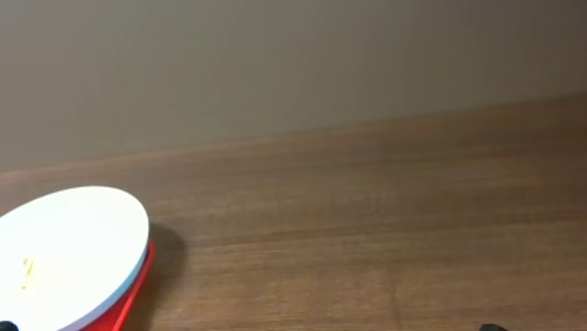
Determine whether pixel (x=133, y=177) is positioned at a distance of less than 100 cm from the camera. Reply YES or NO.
YES

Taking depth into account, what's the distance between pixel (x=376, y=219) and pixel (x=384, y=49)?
about 24.8 cm

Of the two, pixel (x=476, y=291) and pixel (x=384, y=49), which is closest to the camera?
pixel (x=476, y=291)

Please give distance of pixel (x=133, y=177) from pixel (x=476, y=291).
about 40.0 cm

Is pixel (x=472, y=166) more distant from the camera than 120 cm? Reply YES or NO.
NO

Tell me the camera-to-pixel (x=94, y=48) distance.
about 56.2 cm

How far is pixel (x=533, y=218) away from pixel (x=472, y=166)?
about 9.8 cm

